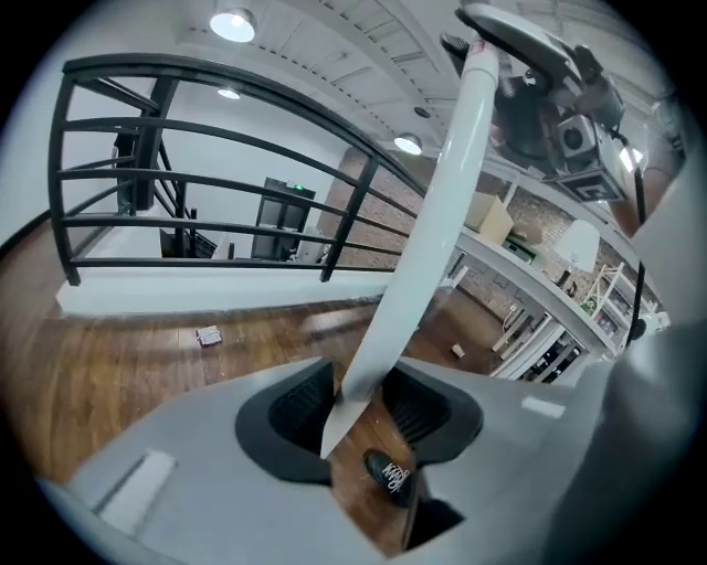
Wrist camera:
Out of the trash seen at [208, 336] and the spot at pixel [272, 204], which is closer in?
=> the trash seen at [208, 336]
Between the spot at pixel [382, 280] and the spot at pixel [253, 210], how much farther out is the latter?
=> 3.6 m
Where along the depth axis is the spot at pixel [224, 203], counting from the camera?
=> 4.3 m
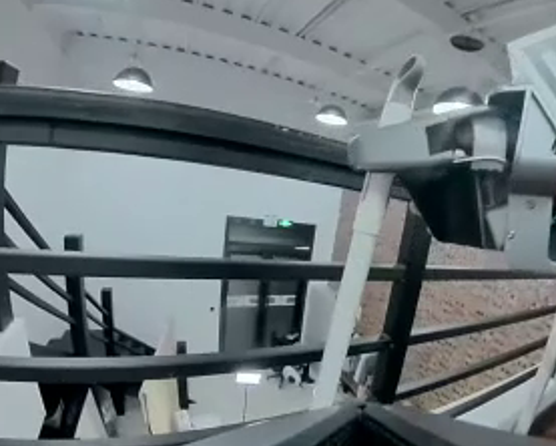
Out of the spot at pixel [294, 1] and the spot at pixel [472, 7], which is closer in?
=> the spot at pixel [472, 7]
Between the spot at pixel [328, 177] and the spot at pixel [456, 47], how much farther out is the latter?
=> 1.7 m
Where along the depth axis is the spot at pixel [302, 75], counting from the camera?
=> 5.7 m
